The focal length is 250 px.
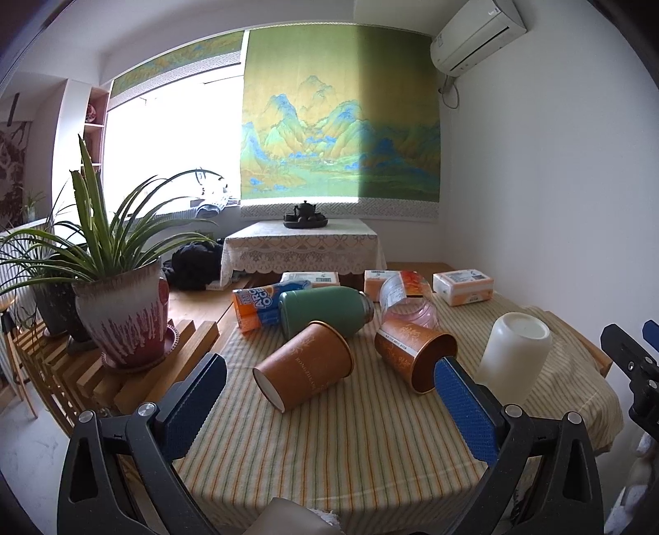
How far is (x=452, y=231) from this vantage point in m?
1.719

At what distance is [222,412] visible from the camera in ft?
0.710

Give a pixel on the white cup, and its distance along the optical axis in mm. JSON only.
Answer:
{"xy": [513, 353], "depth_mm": 183}

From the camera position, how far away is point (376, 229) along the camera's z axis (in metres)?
1.793

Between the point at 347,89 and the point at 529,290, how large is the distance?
170.5 cm

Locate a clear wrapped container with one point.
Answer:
(404, 296)

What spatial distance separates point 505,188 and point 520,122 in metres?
0.386

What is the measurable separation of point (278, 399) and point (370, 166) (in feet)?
5.644

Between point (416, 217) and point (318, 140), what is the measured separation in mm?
897

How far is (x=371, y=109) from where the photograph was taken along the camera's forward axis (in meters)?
1.485

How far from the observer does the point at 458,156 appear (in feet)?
4.900

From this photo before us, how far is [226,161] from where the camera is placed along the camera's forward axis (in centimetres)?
207.8

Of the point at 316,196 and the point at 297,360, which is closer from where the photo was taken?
the point at 297,360

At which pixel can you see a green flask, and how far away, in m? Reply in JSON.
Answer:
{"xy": [323, 309], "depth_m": 0.321}

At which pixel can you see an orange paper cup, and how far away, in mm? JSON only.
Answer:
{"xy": [307, 366], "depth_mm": 225}

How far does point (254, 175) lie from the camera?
163.8 centimetres

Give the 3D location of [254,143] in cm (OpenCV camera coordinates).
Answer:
(-54.2, -97.7, 155.1)

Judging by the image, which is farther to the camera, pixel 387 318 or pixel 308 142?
pixel 308 142

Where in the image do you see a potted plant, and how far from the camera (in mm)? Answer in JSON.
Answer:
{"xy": [120, 304], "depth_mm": 226}

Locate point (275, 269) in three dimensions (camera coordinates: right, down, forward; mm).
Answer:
(-255, -52, 1139)

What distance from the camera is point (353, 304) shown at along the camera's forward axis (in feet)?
1.108
